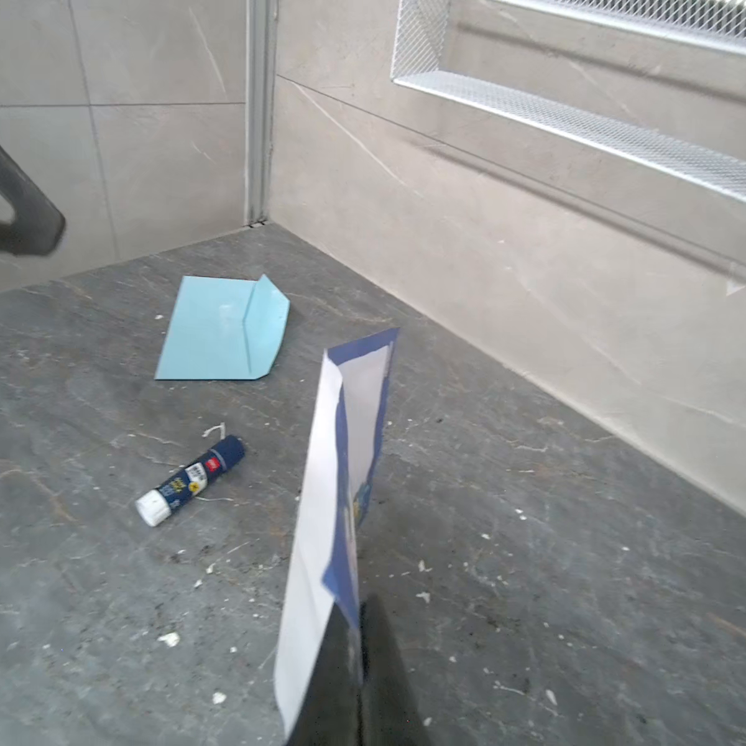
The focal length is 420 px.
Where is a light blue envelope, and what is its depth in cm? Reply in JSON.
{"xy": [224, 337], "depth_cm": 54.5}
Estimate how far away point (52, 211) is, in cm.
14.7
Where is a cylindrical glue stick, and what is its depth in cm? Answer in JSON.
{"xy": [216, 462], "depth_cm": 38.5}
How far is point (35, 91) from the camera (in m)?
0.534
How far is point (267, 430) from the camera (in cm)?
45.1
